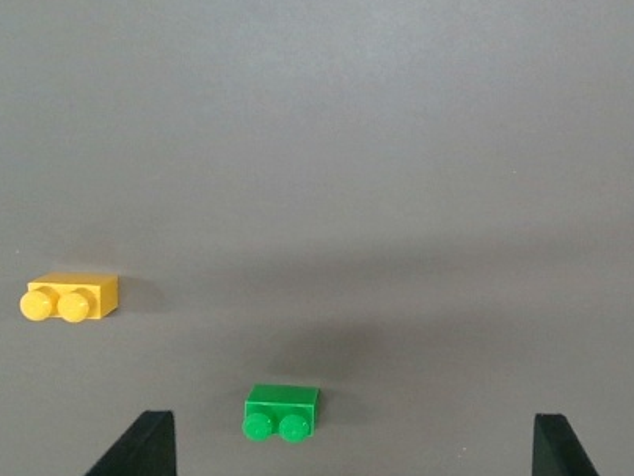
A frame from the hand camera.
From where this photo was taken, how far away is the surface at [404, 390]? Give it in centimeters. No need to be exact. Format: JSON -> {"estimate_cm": 59}
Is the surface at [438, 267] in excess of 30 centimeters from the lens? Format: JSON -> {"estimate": true}
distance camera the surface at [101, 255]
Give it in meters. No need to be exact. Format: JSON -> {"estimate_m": 0.59}
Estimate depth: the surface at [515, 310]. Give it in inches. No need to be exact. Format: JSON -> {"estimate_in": 22}
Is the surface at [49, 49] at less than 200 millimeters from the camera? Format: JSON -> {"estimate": false}
